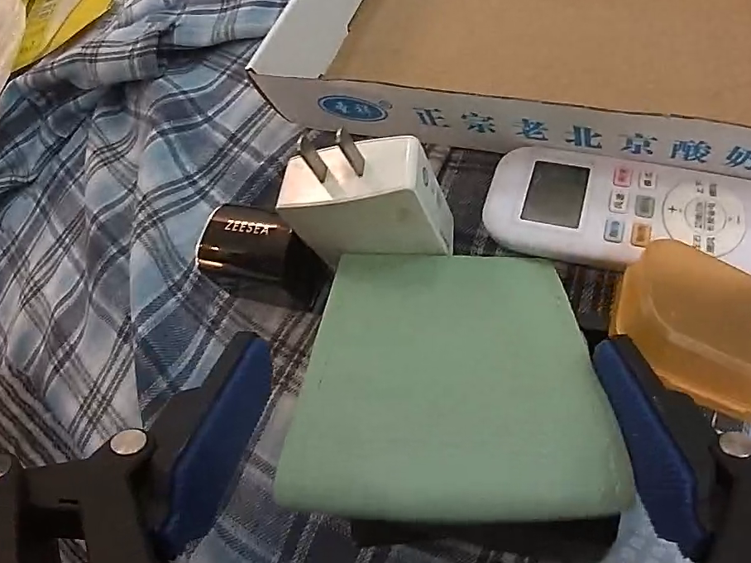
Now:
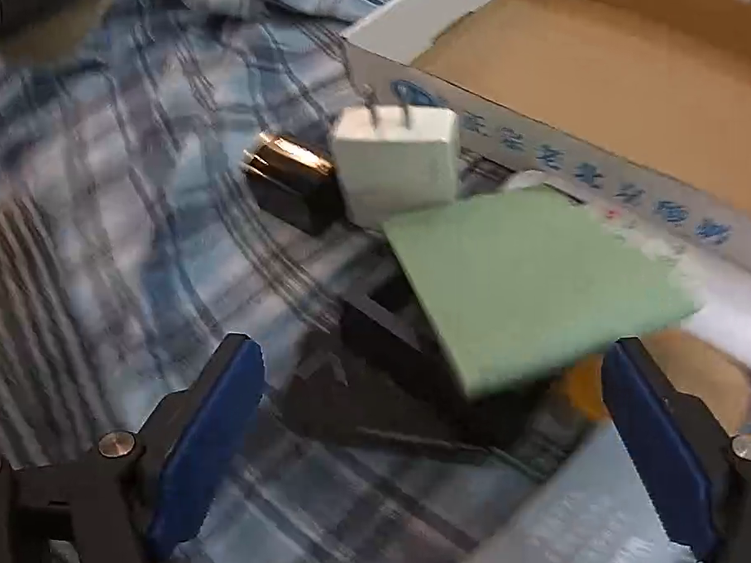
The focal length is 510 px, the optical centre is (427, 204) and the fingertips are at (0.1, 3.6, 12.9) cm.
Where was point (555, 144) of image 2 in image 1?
[533, 116]
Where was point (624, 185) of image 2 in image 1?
[628, 138]
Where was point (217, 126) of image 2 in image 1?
[155, 219]
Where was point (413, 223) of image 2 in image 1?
[410, 284]
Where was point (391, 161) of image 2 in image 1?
[356, 217]
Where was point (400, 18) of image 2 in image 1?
[305, 19]
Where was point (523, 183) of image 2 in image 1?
[514, 169]
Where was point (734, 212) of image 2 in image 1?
out of view
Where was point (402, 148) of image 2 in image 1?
[363, 204]
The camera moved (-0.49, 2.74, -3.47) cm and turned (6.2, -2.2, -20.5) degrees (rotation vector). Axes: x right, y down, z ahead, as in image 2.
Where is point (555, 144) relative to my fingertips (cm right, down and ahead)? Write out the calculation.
Match in image 1: (533, 116)
Lens distortion: small
Corrected for the turn = (533, 116) rotated by (-6.2, 2.2, 20.5) degrees = (567, 216)
Shift in y = 216 - 144 = 72 px
Pixels from centre = 216 - 204 = 12 px
Depth = (focal length × move down - pixels from centre × move ahead) / shift = (510 × 2.74 - 12 × (-3.47)) / 72 = (1397.4 - (-41.64)) / 72 = 1439.04 / 72 = 20.0 cm
Right of the camera = (x - centre x) × depth / focal length = (555 - 427) × 20.0 / 510 = 5.0 cm
Down from the camera = (y - centre y) × depth / focal length = (144 - 204) × 20.0 / 510 = -2.4 cm
From the fingertips = (right, down, depth) - fingertips = (5.0, -2.4, 20.0) - (0.1, 3.6, 12.9) = (4.9, -6.0, 7.1) cm
Would closing now pinch that exact spot? no
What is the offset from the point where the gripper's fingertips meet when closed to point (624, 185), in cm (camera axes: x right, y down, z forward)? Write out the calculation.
Match in image 1: (628, 138)
Lens distortion: small
Corrected for the turn = (628, 138) rotated by (-6.2, 2.2, 20.5) degrees = (651, 271)
Shift in y = 271 - 185 = 86 px
Pixels from centre = 271 - 204 = 67 px
Depth = (focal length × move down - pixels from centre × move ahead) / shift = (510 × 2.74 - 67 × (-3.47)) / 86 = (1397.4 - (-232.49)) / 86 = 1629.89 / 86 = 19.0 cm
Right of the camera ≈ 7.7 cm
Down from the camera ≈ -0.8 cm
From the fingertips = (right, down, depth) - fingertips = (7.7, -0.8, 19.0) - (0.1, 3.6, 12.9) = (7.6, -4.4, 6.1) cm
Would closing now pinch that exact spot? no
